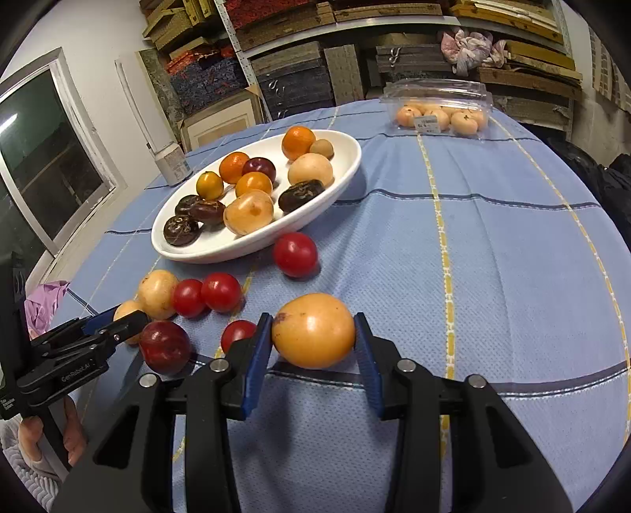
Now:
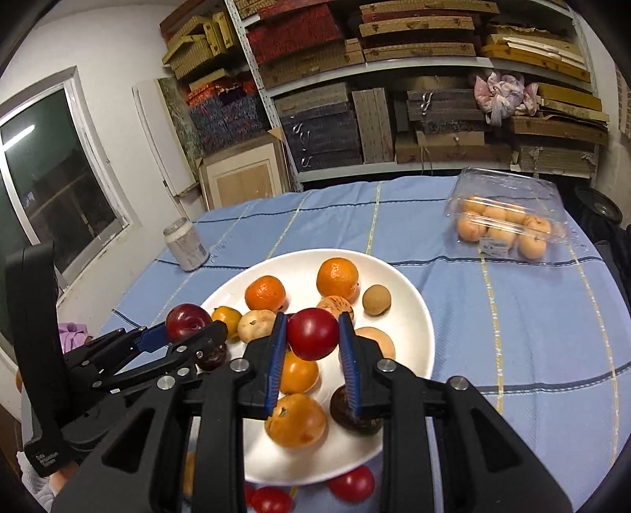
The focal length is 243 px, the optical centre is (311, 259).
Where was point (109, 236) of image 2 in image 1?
[97, 199]
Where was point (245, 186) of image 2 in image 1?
hidden
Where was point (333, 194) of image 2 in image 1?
[298, 117]
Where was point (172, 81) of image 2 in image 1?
[153, 52]
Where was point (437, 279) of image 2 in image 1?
[376, 145]
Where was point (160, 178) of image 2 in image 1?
[144, 140]
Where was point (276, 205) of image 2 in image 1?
[250, 131]
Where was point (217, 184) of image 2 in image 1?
[198, 142]
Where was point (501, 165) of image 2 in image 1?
hidden
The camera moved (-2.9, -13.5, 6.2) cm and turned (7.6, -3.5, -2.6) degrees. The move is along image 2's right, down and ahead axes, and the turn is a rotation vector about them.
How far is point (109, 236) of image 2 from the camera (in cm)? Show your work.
Match in image 1: (97, 199)
Lens distortion: too large to triangulate
Estimated depth ~ 103.6 cm
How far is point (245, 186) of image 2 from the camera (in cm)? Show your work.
Match in image 1: hidden, so can't triangulate
Estimated depth ~ 132.7 cm
